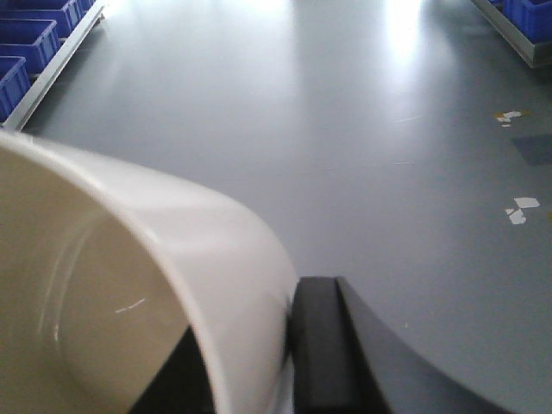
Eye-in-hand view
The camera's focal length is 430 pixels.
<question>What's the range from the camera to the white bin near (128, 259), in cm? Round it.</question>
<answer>16 centimetres</answer>
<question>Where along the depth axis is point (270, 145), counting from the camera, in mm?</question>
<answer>1818 millimetres</answer>
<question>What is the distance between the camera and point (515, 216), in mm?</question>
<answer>1315 millimetres</answer>
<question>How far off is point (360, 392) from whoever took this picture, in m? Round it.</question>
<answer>0.08 metres</answer>
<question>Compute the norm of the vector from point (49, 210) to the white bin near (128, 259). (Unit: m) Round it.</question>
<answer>0.03 metres</answer>
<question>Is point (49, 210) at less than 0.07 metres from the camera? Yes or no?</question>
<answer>No</answer>
